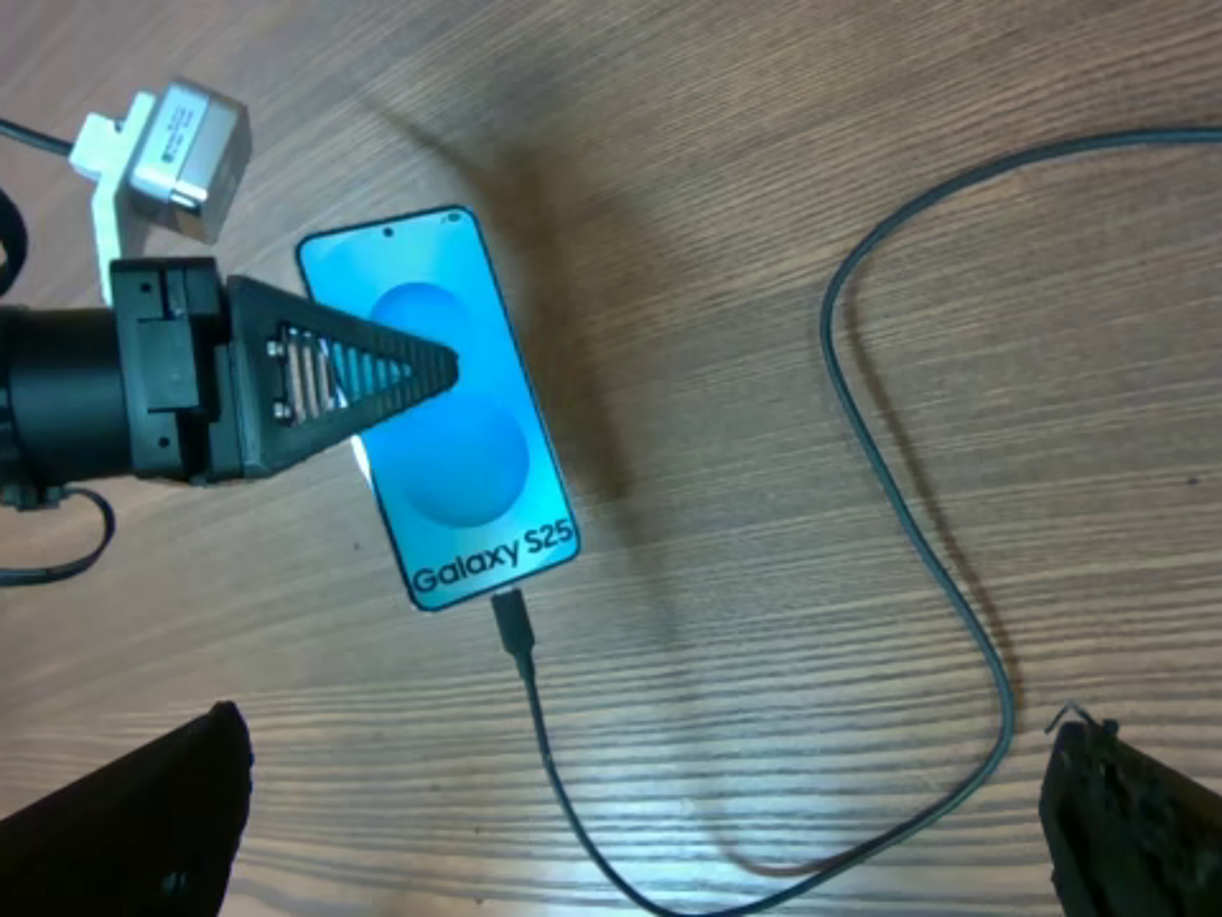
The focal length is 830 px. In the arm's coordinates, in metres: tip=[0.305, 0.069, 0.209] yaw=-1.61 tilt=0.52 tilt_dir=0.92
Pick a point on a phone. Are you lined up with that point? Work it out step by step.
Phone: pixel (456, 459)
Where the gripper would land: (916, 477)
Error right in the image ≈ -0.161 m
Error up in the image ≈ 0.002 m
Image right, in the arm's axes = (cos(yaw), sin(yaw)) = (cos(-1.61), sin(-1.61)) = (-0.039, -0.999)
Image up, in the arm's axes = (-sin(yaw), cos(yaw)) = (0.999, -0.039)
Move = error right × image right + error up × image up = -0.161 × (-0.039, -0.999) + 0.002 × (0.999, -0.039) = (0.008, 0.161) m
Goal = tip + move = (0.305, 0.069) + (0.008, 0.161) = (0.313, 0.230) m
Distance to move = √(0.008² + 0.161²) = 0.161 m
Lined up (within 0.02 m)? 0.161 ≥ 0.02, so no
